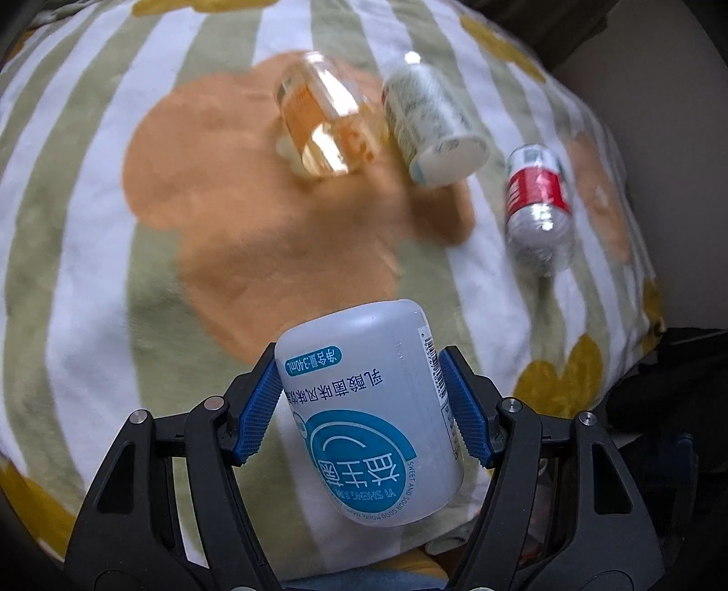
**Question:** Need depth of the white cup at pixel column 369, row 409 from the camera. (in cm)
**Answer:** Around 8 cm.

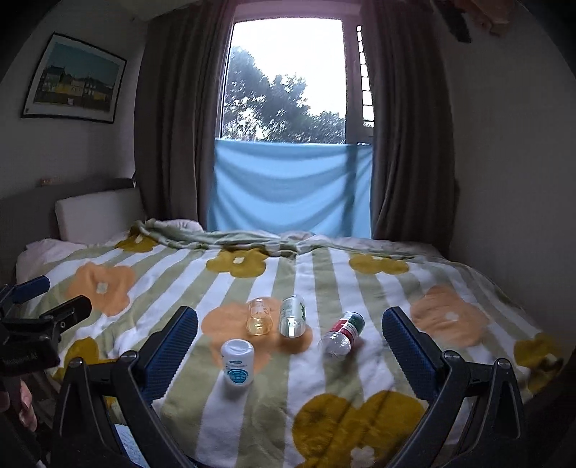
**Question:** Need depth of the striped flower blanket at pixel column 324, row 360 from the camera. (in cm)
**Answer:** Around 43 cm.

